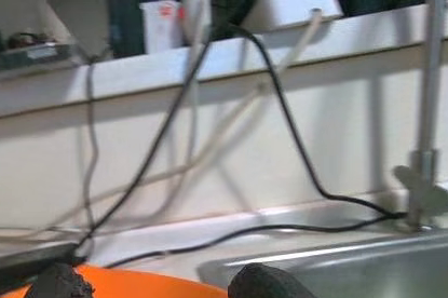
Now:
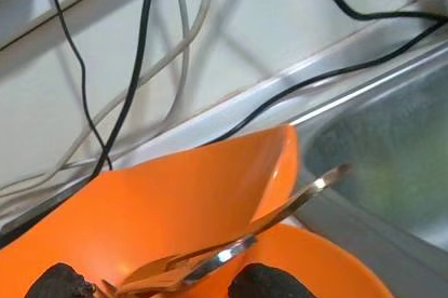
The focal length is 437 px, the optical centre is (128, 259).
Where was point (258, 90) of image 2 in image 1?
[236, 219]
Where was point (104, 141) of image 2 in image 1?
[93, 221]
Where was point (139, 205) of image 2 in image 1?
out of view
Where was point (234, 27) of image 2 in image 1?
[230, 163]
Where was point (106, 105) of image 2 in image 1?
[105, 191]
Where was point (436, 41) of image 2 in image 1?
[380, 231]
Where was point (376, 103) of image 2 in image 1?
[323, 268]
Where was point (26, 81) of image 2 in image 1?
[42, 146]
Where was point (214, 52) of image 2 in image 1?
[208, 176]
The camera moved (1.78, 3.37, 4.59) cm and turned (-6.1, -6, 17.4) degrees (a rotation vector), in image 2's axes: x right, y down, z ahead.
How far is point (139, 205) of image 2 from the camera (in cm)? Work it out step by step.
Match in image 1: out of view, so can't triangulate
Estimated depth ≈ 29.3 cm
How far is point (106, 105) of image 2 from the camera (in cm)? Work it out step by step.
Match in image 1: (105, 191)
Lens distortion: small
Without the rotation = (105, 191) rotated by (6.1, 6, -17.4) degrees = (123, 147)
Parallax in y = 147 − 105 = 42 px
Pixels from centre = 147 − 259 = -112 px
Depth = (focal length × move down − pixels from centre × move ahead) / parallax = (437 × 3.37 − (-112) × 4.59) / 42 = (1472.69 − (-514.08)) / 42 = 1986.77 / 42 = 47.3 cm
